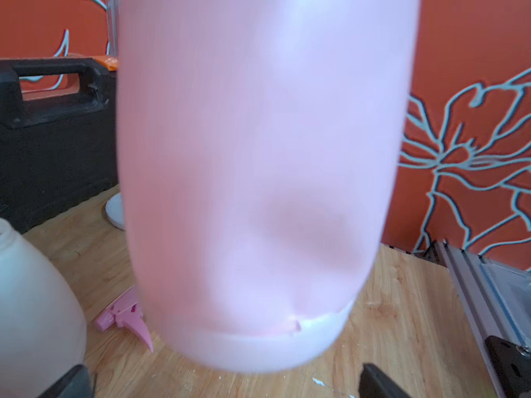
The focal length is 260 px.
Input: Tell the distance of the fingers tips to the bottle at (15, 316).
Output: 15.7 centimeters
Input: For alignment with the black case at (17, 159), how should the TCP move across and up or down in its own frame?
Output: 24.3 centimeters to the left; 1.7 centimeters up
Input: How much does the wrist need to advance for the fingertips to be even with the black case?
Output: 24.3 centimeters
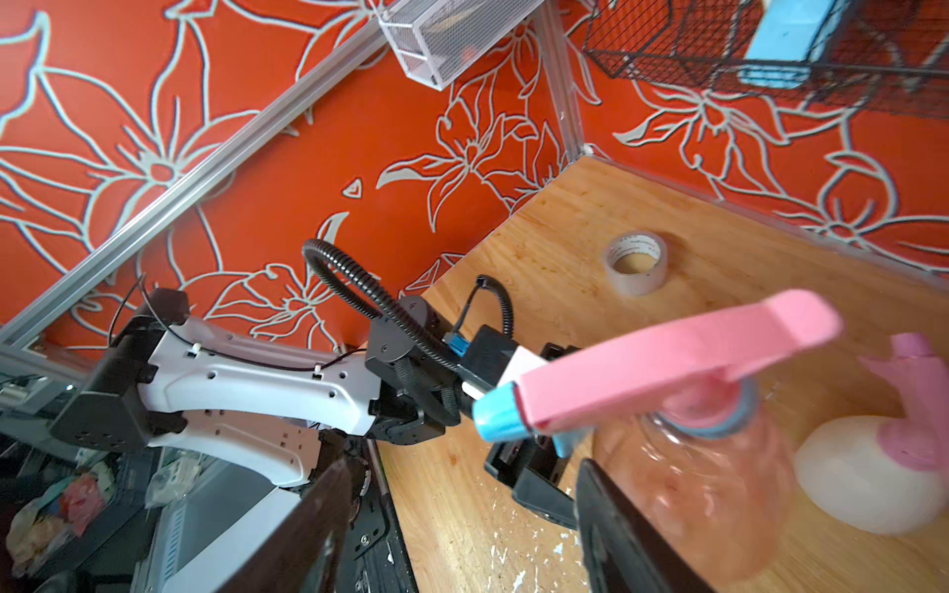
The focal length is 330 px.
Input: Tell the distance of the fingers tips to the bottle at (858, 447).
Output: 35.9 centimeters
